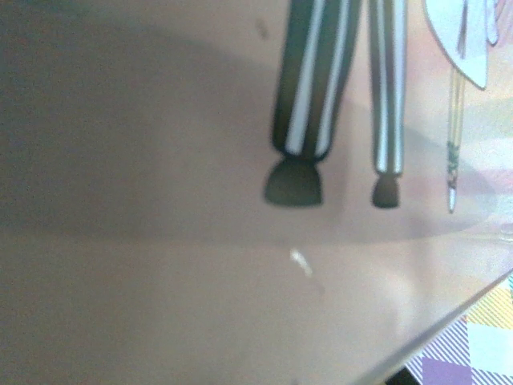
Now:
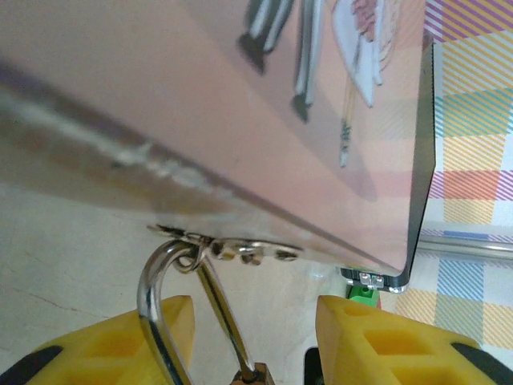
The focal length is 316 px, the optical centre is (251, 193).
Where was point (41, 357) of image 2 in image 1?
on the gripper
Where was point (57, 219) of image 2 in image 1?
out of view
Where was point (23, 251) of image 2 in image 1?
out of view
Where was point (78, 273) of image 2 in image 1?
out of view
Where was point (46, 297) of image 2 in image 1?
out of view
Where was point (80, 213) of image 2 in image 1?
out of view
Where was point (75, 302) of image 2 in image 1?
out of view
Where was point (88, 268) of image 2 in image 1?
out of view
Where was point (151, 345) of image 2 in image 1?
on the gripper
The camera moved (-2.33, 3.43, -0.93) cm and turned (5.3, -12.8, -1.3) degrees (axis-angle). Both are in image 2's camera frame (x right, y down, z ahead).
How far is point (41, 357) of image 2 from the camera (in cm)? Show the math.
In image 1: it moves with the camera, so can't triangulate
Depth by eye: about 6.0 cm
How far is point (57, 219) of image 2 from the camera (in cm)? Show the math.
In image 1: out of view, so can't triangulate
Depth by eye: about 10.0 cm
